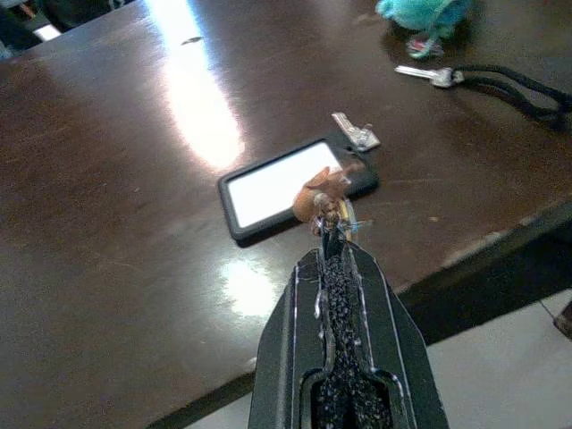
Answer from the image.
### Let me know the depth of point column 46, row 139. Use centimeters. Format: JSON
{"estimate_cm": 39.0}

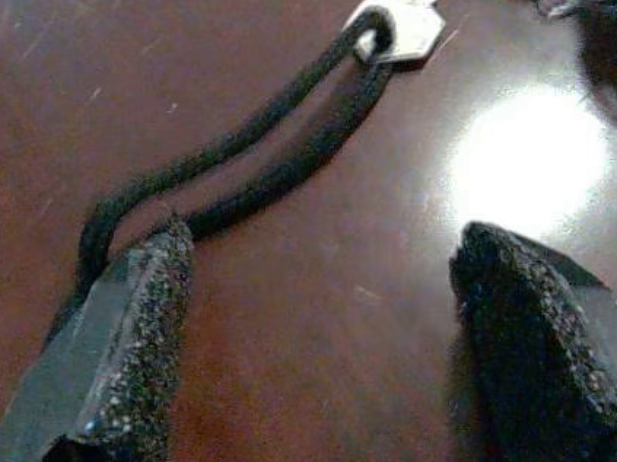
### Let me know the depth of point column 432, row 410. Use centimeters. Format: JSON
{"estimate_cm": 10.6}

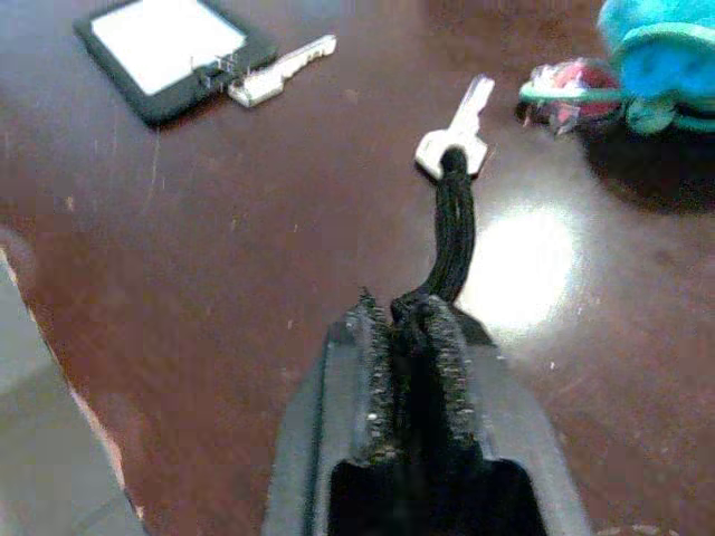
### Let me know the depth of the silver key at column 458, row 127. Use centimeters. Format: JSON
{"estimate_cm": 15.1}

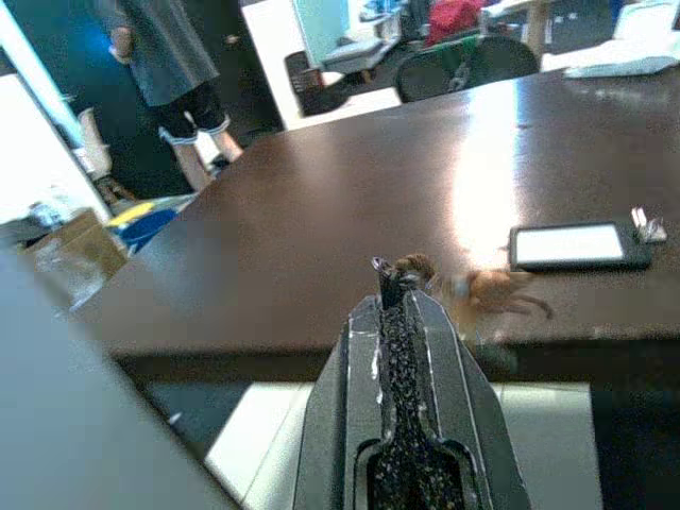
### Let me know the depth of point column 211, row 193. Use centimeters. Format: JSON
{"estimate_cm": 79.7}

